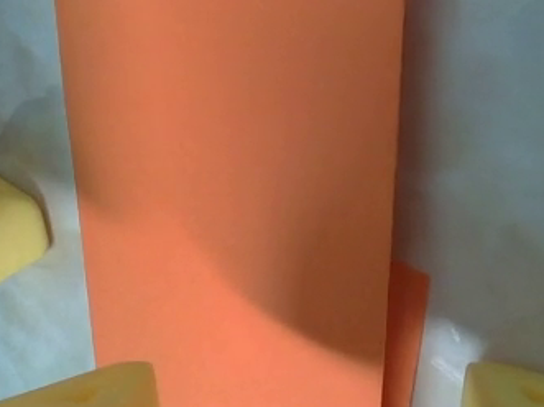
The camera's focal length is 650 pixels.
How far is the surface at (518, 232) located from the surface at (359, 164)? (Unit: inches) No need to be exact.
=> 1 in
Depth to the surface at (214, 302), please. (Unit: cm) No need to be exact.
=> 13 cm
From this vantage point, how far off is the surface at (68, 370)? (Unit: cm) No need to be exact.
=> 19 cm
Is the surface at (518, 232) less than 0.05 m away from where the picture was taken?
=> no
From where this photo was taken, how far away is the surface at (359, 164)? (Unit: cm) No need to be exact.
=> 10 cm
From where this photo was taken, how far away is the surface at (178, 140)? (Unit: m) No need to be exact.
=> 0.12 m
